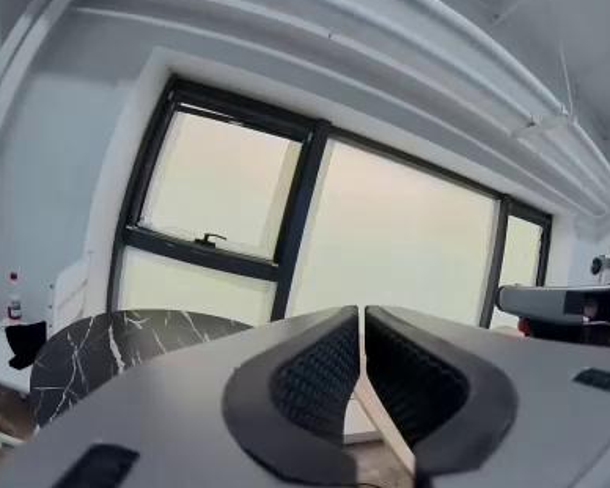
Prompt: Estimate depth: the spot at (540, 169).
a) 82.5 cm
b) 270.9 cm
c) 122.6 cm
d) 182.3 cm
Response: c) 122.6 cm

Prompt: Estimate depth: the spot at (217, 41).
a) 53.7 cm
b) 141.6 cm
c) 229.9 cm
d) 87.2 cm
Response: d) 87.2 cm

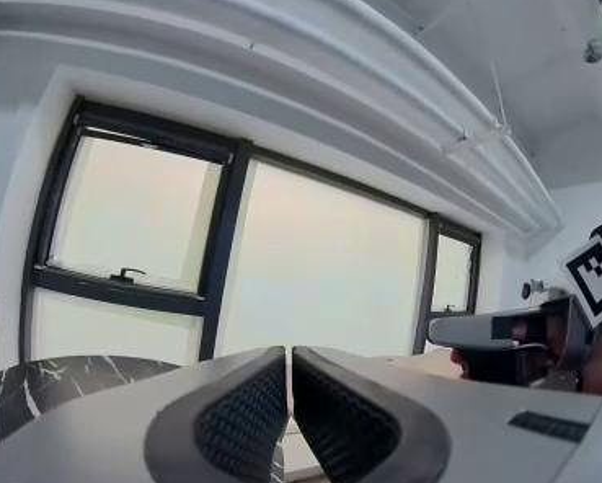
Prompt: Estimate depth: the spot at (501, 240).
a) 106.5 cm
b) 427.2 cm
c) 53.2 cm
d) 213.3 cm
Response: d) 213.3 cm

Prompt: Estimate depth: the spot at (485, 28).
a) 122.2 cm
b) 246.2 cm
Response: a) 122.2 cm

